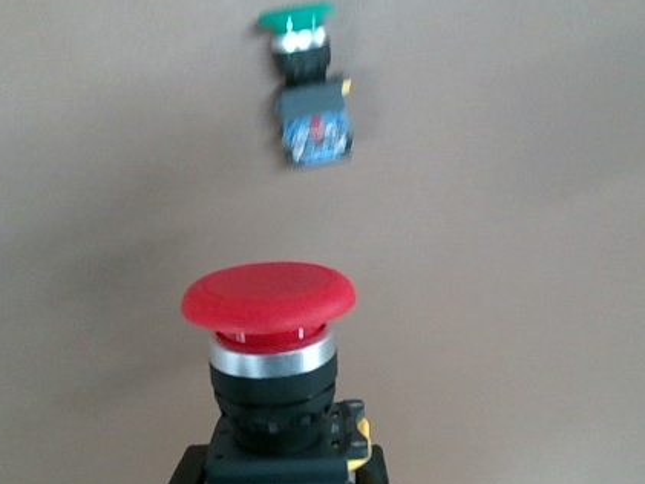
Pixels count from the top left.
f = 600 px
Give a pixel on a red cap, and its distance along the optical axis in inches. (270, 300), 5 in
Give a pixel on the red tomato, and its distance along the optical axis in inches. There isn't a red tomato in this view.
